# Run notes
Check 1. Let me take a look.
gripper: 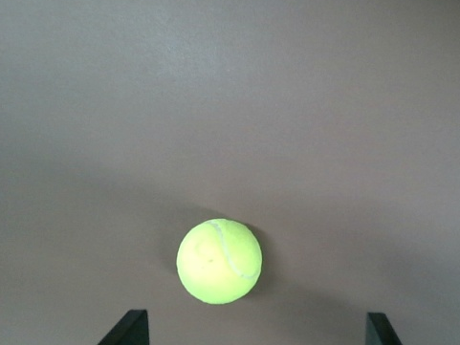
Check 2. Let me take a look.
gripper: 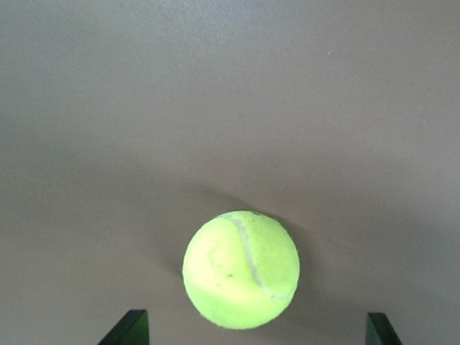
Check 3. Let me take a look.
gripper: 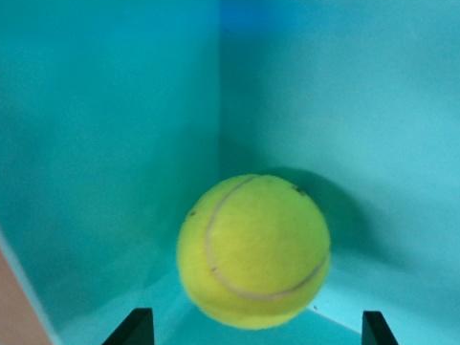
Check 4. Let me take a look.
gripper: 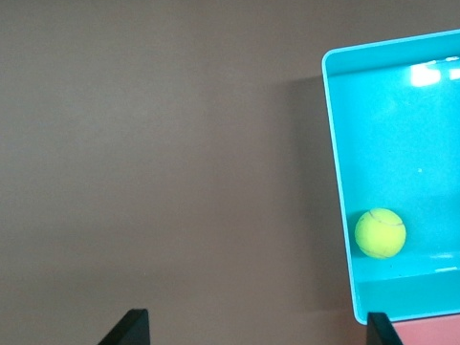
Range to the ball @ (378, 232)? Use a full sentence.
From the lens, the ball @ (378, 232) is about 46.1 cm away.

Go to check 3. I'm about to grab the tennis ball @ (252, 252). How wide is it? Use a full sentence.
The estimated width of the tennis ball @ (252, 252) is 6.3 cm.

